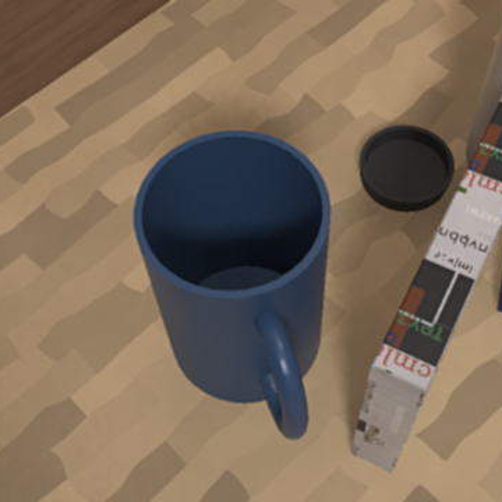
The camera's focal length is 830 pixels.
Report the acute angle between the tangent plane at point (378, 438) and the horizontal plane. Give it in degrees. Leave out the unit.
90

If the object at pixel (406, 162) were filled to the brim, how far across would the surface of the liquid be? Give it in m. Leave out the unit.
0.04

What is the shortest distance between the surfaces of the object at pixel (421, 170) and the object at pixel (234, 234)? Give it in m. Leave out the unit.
0.06

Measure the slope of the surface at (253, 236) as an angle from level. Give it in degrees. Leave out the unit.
90

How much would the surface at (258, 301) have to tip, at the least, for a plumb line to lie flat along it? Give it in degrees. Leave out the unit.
1

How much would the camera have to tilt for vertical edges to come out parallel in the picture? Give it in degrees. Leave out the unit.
61

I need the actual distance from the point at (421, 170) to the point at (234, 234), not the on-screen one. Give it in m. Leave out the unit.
0.12

